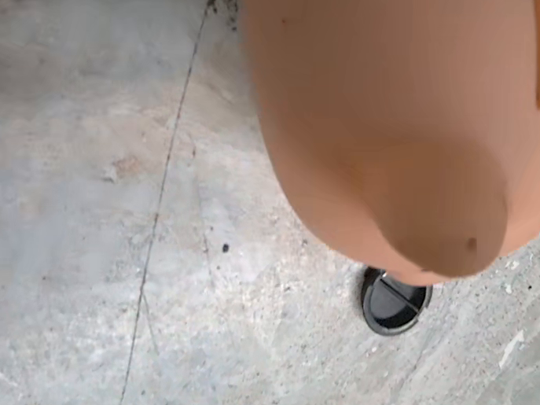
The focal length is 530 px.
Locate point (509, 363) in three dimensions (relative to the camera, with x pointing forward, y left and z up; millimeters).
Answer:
(275, -132, -85)

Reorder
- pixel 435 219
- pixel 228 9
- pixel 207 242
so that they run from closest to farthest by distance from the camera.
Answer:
pixel 435 219 → pixel 228 9 → pixel 207 242

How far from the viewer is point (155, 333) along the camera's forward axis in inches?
8.30

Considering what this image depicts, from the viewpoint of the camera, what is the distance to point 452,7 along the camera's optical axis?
107 millimetres

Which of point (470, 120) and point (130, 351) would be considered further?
point (130, 351)

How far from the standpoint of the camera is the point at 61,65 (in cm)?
18.0

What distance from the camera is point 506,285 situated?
0.258 m

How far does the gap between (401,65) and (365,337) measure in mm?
155

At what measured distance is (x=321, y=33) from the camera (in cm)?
11.9

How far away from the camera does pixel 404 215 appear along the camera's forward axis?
0.111m

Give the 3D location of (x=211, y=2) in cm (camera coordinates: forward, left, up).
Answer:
(18.4, 1.7, 6.2)

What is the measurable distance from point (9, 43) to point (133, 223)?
0.199ft

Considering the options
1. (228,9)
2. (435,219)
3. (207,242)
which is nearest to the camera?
(435,219)

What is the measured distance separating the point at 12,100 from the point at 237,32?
0.219 feet

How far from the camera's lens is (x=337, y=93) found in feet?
0.392

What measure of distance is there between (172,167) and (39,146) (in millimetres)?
37

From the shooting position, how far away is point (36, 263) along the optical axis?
19.4 centimetres

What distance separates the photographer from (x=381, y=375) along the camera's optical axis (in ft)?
0.815

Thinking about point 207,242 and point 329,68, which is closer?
point 329,68

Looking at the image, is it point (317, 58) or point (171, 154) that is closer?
point (317, 58)

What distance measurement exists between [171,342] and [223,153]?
0.067 metres

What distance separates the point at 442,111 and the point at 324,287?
0.418 feet

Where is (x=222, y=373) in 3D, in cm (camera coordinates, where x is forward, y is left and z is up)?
(22.3, 1.5, -6.2)
